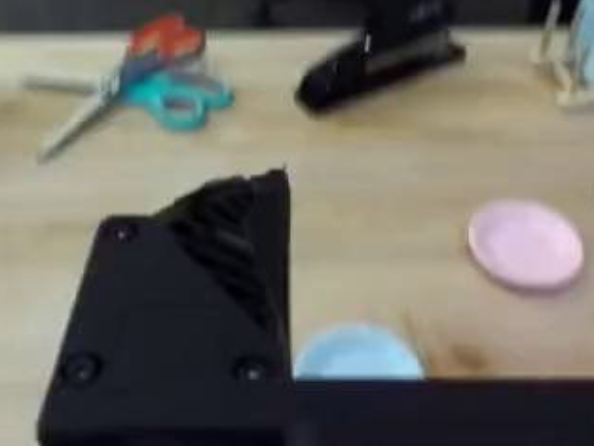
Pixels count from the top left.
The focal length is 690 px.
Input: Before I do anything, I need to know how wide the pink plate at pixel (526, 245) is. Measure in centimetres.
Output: 8.0 cm.
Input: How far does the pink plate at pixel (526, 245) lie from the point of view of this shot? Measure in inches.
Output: 19.8 in.
